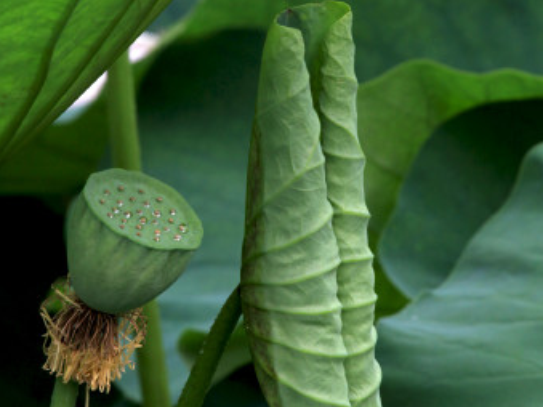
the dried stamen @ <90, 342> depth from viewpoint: 84.2 cm
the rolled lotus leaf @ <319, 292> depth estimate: 82.6 cm
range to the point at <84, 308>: 84.6 cm
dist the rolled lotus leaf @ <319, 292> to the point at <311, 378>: 4.1 cm
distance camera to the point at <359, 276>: 84.0 cm
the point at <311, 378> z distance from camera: 83.1 cm
